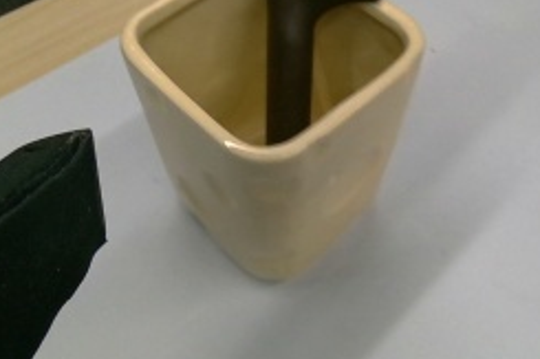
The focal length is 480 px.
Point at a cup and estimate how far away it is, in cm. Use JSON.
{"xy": [197, 155], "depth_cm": 15.7}
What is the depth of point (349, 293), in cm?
21.9
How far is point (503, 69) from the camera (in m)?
0.301
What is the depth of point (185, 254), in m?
0.228
